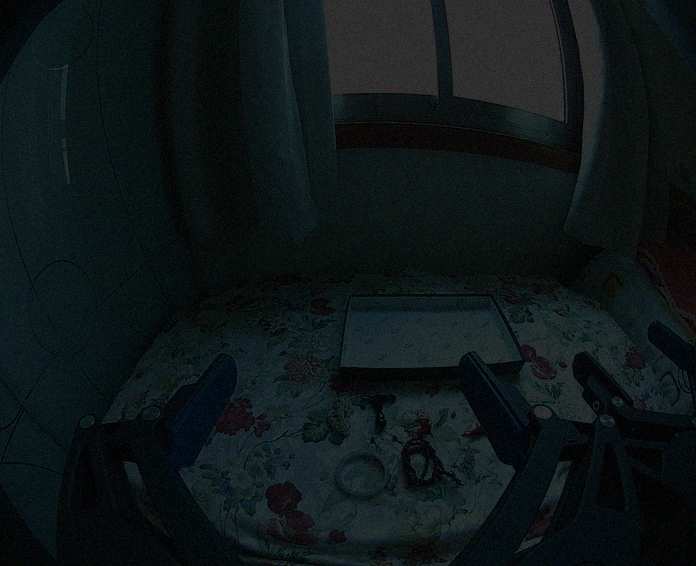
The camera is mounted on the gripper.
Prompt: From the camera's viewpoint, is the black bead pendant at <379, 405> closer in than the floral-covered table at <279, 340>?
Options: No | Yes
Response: Yes

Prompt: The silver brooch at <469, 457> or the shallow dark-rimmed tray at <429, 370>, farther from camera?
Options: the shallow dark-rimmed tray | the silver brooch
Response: the shallow dark-rimmed tray

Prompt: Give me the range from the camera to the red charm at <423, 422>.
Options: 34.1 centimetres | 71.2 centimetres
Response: 34.1 centimetres

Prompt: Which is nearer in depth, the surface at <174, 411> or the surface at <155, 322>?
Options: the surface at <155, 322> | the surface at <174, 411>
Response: the surface at <174, 411>

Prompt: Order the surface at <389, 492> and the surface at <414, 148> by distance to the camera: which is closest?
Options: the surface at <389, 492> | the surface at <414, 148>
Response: the surface at <389, 492>

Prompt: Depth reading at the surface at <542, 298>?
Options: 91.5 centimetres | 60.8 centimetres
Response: 60.8 centimetres

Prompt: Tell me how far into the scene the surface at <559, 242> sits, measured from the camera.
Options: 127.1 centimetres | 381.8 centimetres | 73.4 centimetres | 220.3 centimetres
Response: 73.4 centimetres

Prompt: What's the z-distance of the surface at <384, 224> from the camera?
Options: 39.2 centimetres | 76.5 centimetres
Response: 76.5 centimetres

